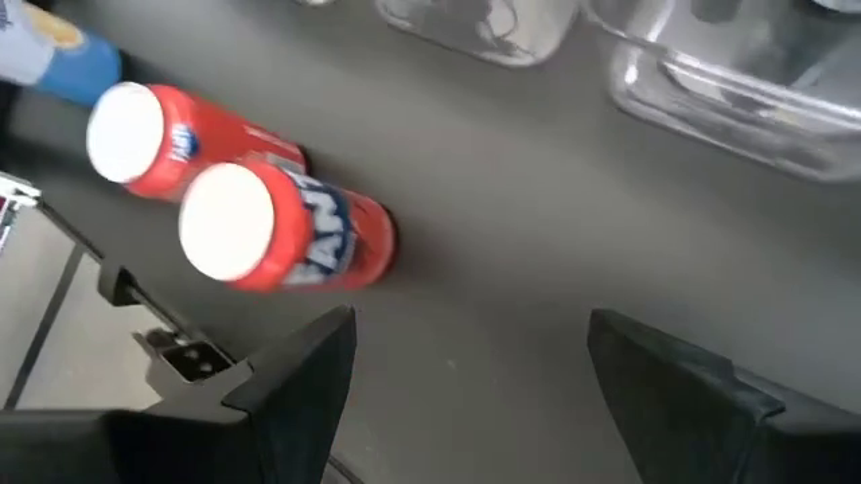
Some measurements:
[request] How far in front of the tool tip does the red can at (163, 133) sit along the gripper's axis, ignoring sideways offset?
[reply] approximately 5.5 inches
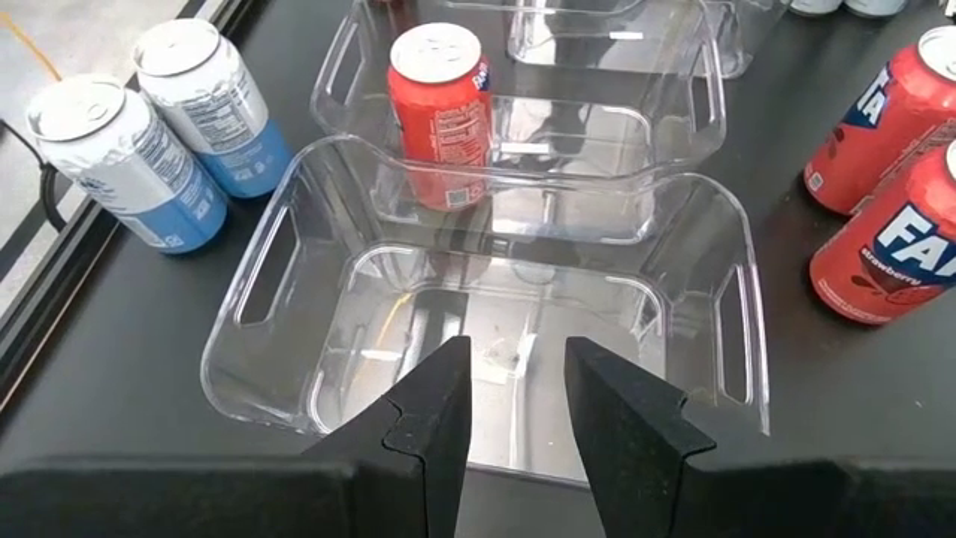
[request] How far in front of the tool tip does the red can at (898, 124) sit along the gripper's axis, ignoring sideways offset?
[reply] approximately 8.7 inches
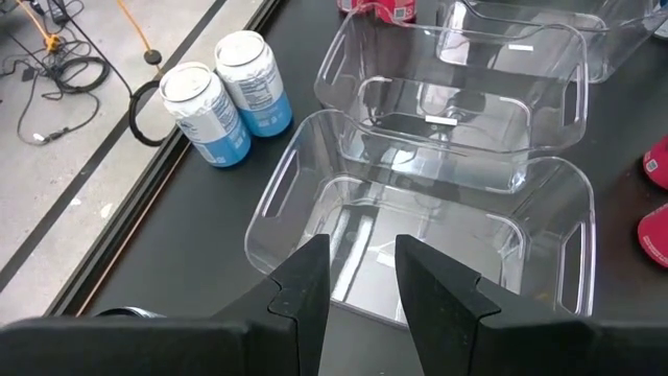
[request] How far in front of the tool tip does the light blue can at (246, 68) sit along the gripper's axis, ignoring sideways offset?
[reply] approximately 11.1 inches
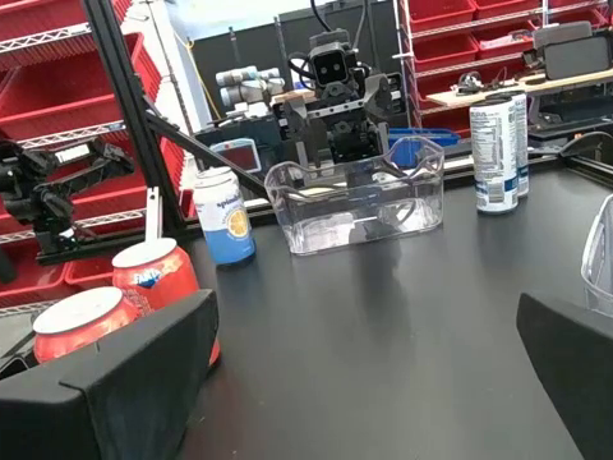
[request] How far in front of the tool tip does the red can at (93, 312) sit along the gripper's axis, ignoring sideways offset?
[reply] approximately 5.3 inches
